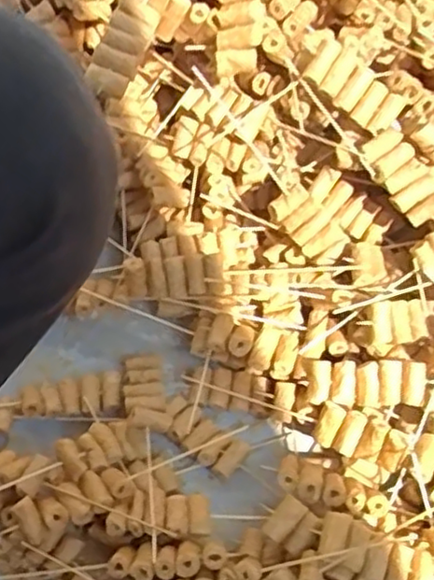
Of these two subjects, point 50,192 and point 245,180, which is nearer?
point 50,192

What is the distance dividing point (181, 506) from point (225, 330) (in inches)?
6.75

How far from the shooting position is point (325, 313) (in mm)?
657

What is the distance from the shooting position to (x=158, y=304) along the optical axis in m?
0.686

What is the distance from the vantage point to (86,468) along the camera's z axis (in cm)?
55.1

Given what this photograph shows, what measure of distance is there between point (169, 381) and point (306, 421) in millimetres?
140

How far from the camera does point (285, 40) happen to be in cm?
69.4

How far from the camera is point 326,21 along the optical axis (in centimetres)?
76.5

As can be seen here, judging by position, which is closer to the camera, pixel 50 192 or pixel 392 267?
pixel 50 192

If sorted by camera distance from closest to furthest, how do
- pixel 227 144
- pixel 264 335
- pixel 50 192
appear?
pixel 50 192 < pixel 264 335 < pixel 227 144

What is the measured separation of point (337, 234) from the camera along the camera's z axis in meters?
0.684

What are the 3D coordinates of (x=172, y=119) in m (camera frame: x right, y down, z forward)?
(-0.052, -0.175, 0.763)

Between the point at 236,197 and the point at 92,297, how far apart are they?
0.198 meters

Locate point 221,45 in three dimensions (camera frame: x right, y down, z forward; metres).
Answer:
(-0.001, -0.213, 0.665)

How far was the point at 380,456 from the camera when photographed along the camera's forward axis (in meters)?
0.583

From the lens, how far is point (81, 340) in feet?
2.320

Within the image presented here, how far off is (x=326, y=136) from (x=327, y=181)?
1.74 inches

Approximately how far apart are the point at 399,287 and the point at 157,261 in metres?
0.222

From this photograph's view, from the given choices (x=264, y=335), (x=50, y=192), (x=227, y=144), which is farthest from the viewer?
(x=227, y=144)

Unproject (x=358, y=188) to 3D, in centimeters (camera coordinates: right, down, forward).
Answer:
(13.1, -9.0, 69.9)

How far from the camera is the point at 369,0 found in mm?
717

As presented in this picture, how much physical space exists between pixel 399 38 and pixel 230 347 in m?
0.351
